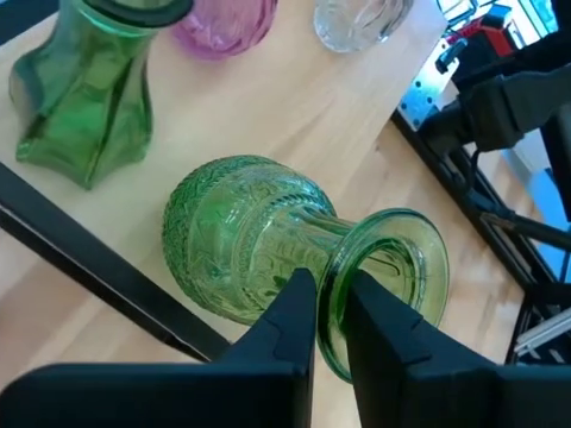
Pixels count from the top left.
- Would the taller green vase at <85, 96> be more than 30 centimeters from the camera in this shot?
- no
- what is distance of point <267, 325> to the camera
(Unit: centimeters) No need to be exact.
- 7 centimeters
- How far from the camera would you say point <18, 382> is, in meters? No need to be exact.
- 0.04 meters
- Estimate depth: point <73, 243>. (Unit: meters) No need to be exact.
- 0.16 meters
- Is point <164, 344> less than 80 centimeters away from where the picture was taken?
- yes
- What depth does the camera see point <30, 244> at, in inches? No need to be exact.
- 12 inches
